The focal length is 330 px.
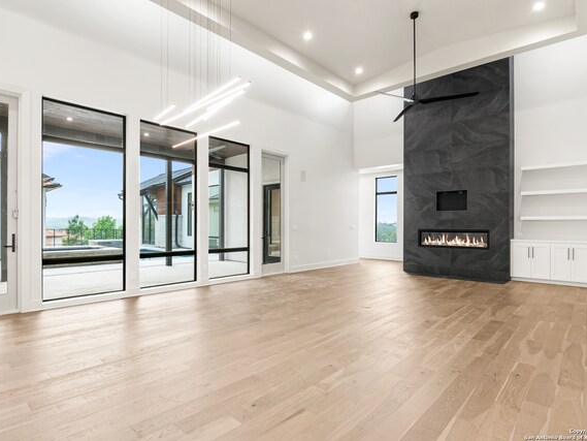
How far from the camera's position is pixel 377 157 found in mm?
9705

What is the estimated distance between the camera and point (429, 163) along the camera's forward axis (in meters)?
7.70

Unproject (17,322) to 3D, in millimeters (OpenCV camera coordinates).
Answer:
(-3192, 1179, 3716)

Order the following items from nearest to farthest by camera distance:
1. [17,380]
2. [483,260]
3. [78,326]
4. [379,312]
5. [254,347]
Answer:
[17,380], [254,347], [78,326], [379,312], [483,260]

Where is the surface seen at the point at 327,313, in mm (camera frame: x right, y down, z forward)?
(434, 1199, 4290)

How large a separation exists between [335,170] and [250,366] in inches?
293

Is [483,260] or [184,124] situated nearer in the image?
[184,124]

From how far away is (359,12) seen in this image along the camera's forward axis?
5.33m

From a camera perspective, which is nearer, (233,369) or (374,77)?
(233,369)

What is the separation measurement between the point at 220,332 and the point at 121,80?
13.6 feet

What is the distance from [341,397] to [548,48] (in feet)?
27.4

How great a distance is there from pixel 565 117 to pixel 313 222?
5.67m

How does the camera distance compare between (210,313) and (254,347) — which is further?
(210,313)

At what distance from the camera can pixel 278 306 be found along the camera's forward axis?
4682 mm

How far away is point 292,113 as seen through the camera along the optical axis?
8.13 meters

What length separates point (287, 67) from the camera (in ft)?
20.6

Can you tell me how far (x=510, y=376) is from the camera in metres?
2.51

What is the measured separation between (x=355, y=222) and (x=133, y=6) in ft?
24.6

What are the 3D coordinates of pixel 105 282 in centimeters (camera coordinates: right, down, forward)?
(-317, 105, 549)

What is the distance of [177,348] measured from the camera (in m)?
2.98

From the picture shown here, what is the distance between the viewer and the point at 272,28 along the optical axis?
5.52m

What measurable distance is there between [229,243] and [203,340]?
3.71 metres

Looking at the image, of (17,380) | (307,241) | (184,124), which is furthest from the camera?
(307,241)
